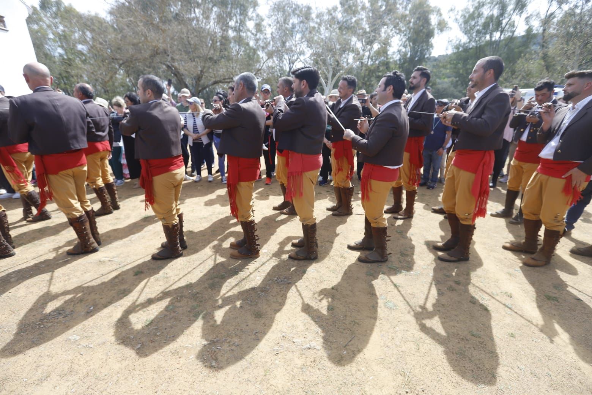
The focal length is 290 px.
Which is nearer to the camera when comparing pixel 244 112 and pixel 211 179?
pixel 244 112

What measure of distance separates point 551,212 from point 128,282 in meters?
4.94

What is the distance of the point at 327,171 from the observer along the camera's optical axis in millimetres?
6910

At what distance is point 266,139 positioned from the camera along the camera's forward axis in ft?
24.2

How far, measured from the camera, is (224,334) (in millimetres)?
2559

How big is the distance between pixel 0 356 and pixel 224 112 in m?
2.85

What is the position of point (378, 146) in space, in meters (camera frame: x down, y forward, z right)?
(-0.54, 3.07, 0.87)

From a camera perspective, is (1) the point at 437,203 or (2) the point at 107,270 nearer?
(2) the point at 107,270

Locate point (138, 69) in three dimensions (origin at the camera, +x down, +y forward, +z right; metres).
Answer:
(-8.71, 19.77, -10.70)

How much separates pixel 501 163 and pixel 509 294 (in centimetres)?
444

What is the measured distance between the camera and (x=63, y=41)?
18781 mm

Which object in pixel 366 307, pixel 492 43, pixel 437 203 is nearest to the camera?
pixel 366 307

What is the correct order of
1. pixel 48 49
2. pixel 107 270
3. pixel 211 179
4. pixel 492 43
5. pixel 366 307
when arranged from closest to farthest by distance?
pixel 366 307 → pixel 107 270 → pixel 211 179 → pixel 48 49 → pixel 492 43

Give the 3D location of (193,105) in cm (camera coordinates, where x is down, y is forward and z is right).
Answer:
(-197, 623, -220)

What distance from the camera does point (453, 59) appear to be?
29.7 m

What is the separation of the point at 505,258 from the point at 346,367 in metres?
2.89

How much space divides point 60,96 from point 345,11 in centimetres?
2594

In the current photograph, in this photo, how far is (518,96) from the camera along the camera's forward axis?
603 centimetres

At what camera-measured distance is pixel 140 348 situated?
2.43 meters

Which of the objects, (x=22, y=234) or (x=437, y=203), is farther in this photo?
(x=437, y=203)

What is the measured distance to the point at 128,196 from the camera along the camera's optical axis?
6359mm

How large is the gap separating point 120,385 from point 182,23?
21.3 m

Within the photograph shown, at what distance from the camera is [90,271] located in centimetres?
353
